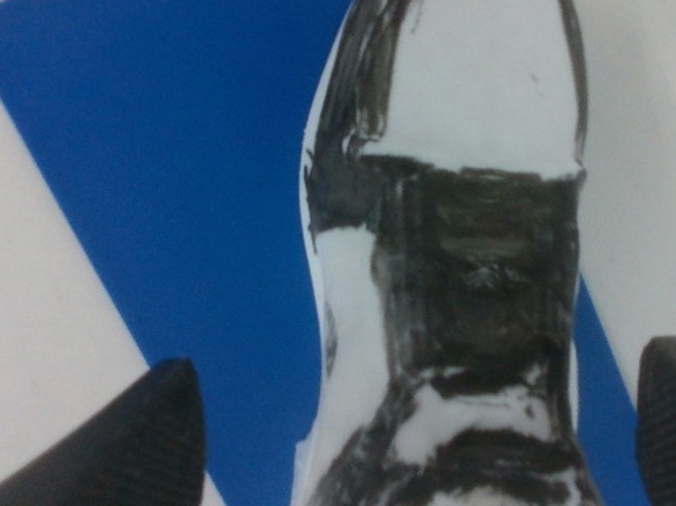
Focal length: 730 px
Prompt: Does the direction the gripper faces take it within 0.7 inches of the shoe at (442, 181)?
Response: no

